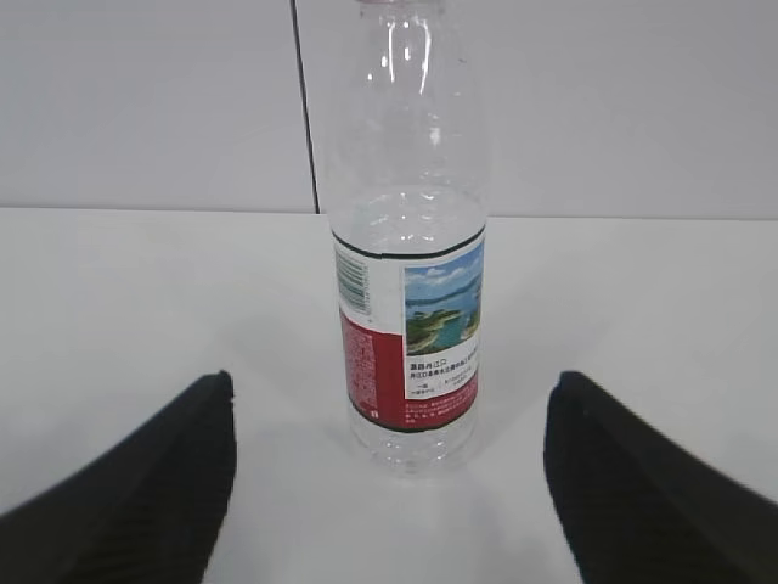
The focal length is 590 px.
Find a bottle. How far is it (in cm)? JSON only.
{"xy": [406, 163], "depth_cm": 20.7}
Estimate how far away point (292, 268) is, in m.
0.449
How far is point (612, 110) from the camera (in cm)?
44.9
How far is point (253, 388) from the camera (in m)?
0.341
